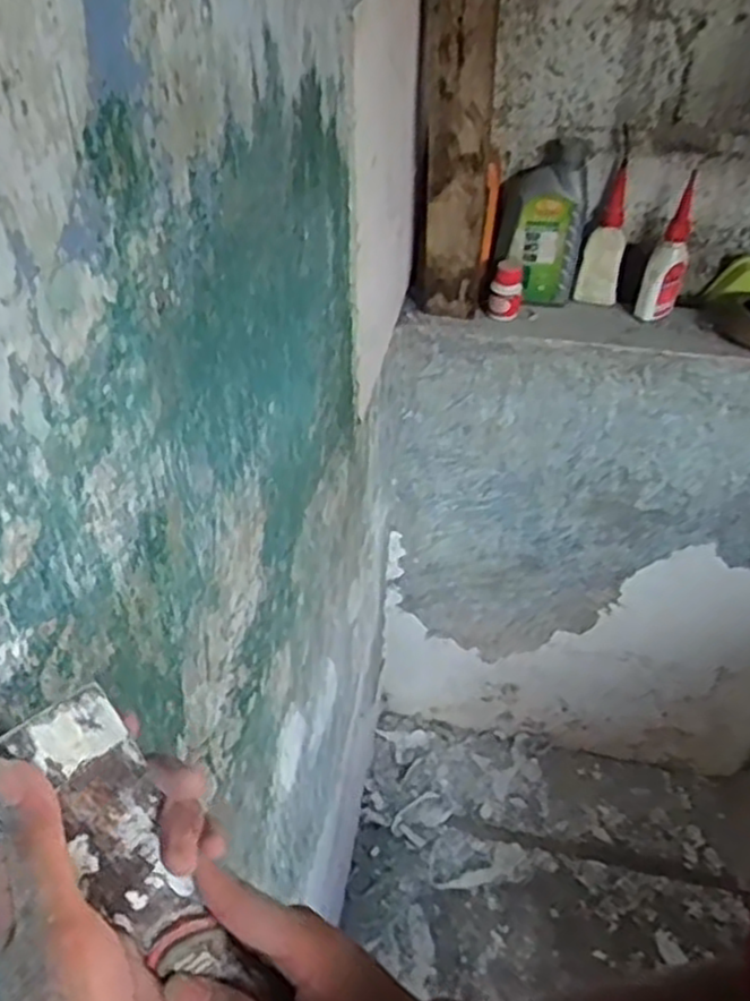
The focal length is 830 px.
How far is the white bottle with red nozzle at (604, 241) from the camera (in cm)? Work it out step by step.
Edges: (625, 157), (599, 306)
Physical size ≈ 19.7 cm
Size in pixels = √((625 − 599)² + (306 − 157)²) = 151 px
Depth = focal length × physical size ÷ size in pixels = 830 × 19.7 ÷ 151 = 108.3 cm
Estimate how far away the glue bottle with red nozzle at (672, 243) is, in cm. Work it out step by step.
Edges: (695, 170), (650, 322)
Physical size ≈ 19.9 cm
Size in pixels = √((695 − 650)² + (322 − 170)²) = 159 px
Depth = focal length × physical size ÷ size in pixels = 830 × 19.9 ÷ 159 = 103.9 cm
